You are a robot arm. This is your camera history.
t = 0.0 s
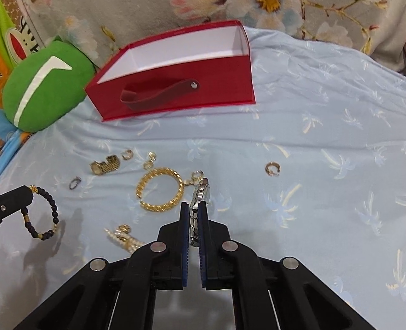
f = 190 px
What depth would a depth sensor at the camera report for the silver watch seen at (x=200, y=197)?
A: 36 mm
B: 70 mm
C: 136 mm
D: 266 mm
C
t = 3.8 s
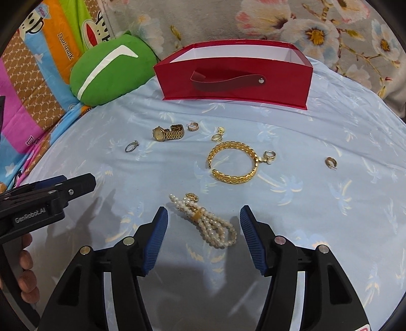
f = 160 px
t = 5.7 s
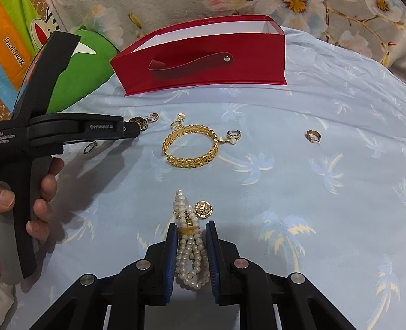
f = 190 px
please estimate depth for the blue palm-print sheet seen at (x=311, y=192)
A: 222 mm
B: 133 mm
B
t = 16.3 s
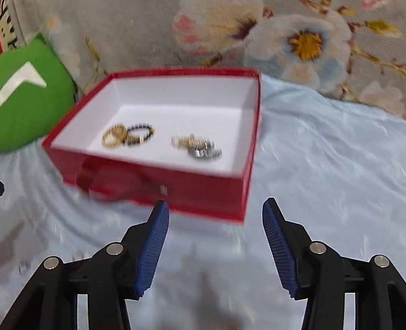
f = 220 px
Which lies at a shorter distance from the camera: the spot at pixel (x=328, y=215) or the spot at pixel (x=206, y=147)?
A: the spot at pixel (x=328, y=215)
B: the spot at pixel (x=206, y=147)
A
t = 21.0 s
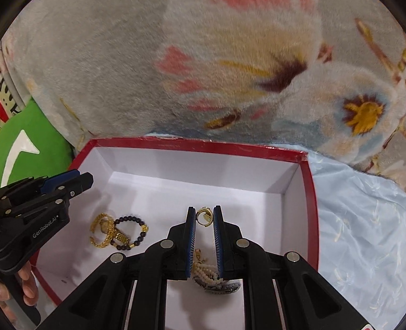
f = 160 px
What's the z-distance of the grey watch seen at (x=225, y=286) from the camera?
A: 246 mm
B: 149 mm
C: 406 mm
B
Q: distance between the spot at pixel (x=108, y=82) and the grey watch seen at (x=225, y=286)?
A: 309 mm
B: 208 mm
A
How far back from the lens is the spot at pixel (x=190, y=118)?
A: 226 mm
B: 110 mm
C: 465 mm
A
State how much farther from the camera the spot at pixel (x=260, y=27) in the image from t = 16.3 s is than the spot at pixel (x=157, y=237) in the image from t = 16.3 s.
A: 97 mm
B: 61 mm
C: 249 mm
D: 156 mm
C
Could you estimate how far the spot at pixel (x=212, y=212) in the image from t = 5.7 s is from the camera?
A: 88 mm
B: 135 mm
B
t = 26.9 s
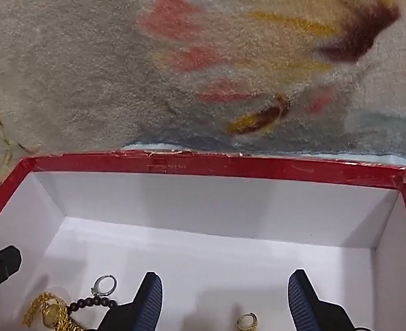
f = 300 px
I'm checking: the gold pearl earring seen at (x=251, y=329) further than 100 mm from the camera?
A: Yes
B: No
A
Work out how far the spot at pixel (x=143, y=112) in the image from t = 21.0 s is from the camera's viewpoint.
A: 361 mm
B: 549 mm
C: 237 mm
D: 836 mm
C
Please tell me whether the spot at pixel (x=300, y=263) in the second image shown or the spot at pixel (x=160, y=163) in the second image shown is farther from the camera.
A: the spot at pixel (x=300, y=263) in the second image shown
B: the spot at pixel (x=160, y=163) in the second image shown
B
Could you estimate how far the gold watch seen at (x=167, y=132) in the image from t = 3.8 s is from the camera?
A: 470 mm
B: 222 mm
B
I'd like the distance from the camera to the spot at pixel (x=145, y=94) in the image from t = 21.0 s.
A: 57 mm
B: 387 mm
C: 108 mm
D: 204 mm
D
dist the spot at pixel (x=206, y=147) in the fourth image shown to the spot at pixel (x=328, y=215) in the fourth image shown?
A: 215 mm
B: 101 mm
A
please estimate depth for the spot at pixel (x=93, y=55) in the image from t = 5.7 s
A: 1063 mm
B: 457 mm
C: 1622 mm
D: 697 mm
B
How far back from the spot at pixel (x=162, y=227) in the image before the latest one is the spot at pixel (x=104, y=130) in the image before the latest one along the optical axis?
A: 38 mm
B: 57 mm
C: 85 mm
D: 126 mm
B
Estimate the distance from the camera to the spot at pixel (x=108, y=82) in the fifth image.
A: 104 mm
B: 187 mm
B
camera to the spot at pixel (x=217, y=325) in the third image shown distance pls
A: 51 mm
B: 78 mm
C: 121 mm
B
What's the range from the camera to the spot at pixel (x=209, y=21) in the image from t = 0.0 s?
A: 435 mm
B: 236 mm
A
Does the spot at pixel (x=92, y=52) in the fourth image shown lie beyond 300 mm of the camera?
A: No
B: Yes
B
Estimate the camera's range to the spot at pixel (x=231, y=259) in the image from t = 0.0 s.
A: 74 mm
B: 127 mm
A
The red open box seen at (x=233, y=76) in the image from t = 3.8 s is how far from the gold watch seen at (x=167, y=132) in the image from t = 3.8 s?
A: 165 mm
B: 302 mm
A
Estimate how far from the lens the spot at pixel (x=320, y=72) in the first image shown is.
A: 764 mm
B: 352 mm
B
